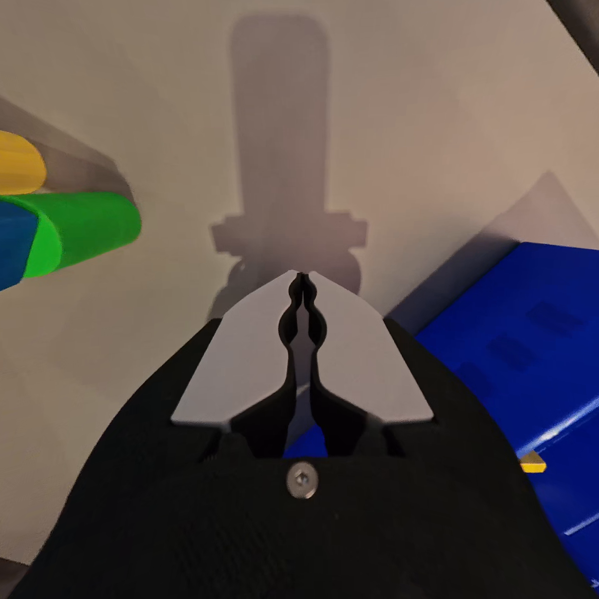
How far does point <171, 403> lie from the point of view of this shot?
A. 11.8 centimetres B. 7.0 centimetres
B
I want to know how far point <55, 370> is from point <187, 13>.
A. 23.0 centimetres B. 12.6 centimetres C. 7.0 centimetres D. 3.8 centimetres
A
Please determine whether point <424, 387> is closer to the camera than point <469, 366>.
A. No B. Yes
B
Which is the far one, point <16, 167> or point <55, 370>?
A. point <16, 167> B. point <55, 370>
B
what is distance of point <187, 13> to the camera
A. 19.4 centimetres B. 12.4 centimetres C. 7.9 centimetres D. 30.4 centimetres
B
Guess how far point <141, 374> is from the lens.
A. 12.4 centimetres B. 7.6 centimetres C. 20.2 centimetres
C
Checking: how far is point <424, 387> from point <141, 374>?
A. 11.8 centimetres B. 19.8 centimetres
B
